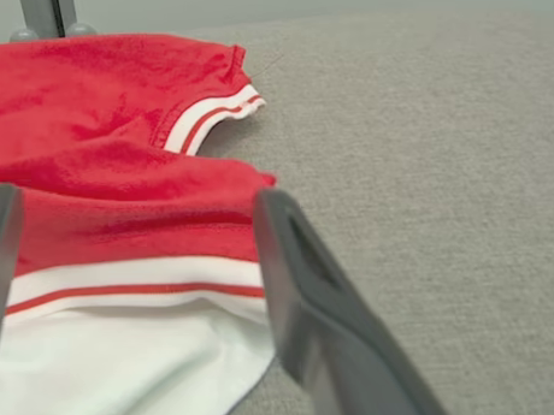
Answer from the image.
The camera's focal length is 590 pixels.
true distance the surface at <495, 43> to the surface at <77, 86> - 276 mm
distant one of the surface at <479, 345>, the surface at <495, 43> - The surface at <495, 43>
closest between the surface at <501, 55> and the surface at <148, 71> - The surface at <148, 71>
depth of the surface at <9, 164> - 218 mm
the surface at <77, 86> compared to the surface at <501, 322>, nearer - The surface at <501, 322>
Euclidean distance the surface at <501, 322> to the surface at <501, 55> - 219 mm
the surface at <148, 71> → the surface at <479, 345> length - 199 mm
